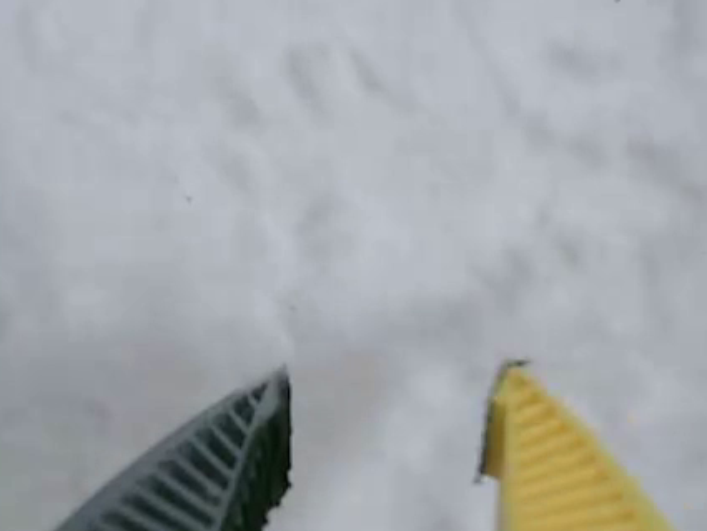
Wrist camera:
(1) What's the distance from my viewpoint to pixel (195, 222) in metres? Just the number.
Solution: 0.149
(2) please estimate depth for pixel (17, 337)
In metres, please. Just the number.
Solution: 0.150
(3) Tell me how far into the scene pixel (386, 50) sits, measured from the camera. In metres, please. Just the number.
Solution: 0.143
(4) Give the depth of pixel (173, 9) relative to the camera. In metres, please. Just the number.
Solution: 0.142
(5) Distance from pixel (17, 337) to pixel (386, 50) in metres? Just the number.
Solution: 0.092
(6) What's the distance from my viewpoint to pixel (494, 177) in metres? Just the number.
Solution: 0.142
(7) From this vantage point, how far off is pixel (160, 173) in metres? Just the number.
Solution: 0.147
